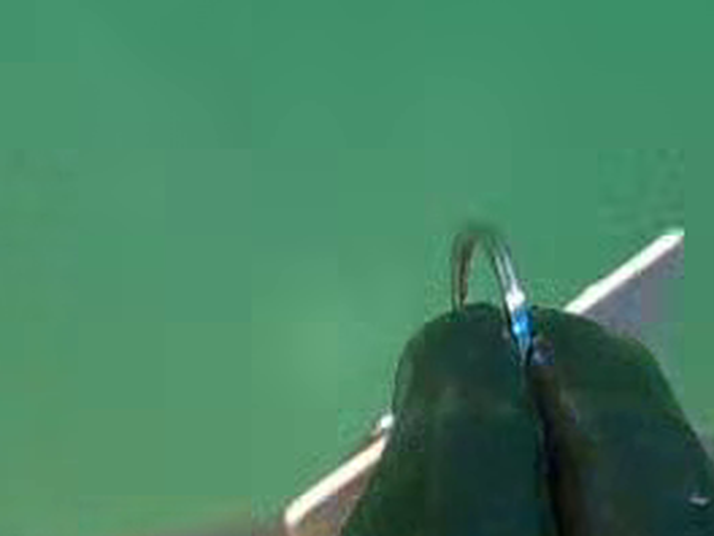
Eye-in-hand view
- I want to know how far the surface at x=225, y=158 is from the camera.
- 0.196 metres
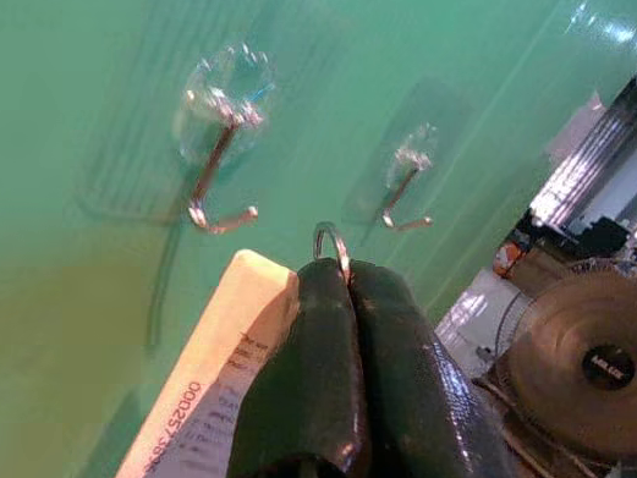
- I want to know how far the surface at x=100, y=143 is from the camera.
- 0.123 metres
